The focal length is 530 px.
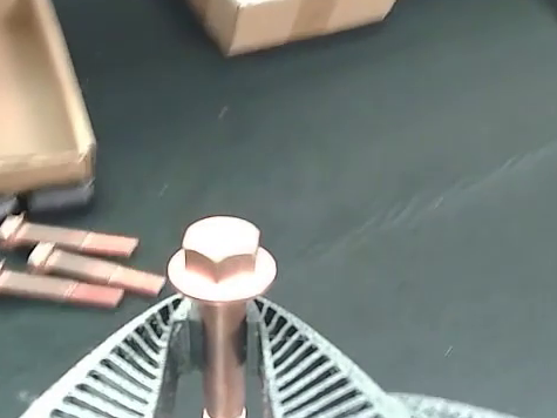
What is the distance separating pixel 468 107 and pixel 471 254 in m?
0.174

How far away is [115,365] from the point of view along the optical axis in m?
0.097

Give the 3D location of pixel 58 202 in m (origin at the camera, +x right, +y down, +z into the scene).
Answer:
(-0.143, -0.004, 0.342)

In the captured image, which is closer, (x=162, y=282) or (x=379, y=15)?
(x=162, y=282)

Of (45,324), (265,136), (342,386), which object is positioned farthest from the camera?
(265,136)

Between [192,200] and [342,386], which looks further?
[192,200]

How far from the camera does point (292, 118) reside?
0.455 meters

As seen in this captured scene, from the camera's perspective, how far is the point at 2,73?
38.1 centimetres

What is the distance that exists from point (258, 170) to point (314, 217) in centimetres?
5.7

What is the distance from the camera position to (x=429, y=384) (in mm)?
355

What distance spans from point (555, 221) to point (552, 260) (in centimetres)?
4.4

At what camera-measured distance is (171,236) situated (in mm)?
358

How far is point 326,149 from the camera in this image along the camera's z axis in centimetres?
44.6

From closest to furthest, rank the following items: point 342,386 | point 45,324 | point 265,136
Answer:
1. point 342,386
2. point 45,324
3. point 265,136

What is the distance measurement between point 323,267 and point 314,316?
0.040m

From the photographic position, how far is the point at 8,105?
367mm

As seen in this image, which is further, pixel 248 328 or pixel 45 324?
pixel 45 324

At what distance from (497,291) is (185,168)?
0.840ft

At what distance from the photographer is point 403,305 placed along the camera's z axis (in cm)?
38.4

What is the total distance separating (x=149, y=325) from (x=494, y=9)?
2.186ft

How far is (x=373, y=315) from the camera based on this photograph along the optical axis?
14.65 inches

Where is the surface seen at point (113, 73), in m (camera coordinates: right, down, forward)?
(-0.130, -0.106, 0.418)

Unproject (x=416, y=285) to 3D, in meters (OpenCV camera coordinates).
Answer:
(0.102, 0.057, 0.397)
